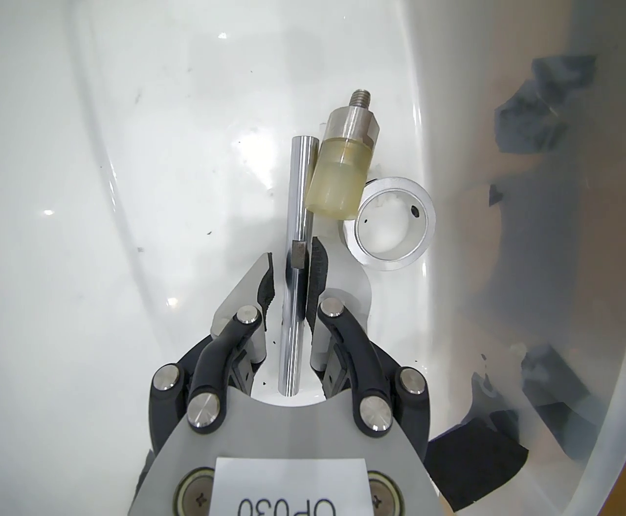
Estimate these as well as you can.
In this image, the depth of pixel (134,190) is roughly 13.2 cm.
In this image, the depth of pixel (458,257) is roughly 12.8 cm.
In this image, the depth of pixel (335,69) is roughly 12.0 cm.
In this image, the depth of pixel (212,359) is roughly 7.2 cm.
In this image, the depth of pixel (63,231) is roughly 13.6 cm.
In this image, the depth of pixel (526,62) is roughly 7.1 cm.
